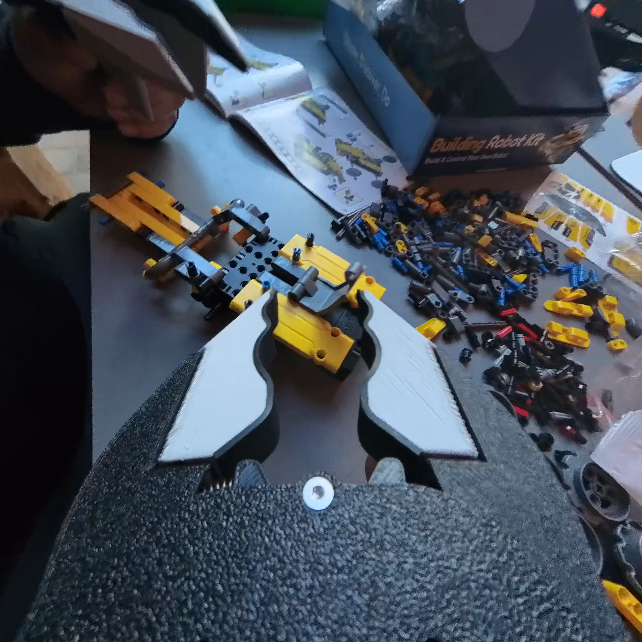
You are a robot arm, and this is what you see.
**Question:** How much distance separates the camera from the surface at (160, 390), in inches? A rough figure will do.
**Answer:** 3 in

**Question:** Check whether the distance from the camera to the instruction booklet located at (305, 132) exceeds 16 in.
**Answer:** no

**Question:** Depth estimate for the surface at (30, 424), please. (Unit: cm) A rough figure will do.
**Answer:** 19 cm

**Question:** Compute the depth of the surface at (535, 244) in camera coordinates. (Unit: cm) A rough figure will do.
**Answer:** 26 cm

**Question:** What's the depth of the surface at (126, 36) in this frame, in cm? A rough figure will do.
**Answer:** 13 cm

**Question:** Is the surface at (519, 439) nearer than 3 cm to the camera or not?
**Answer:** no

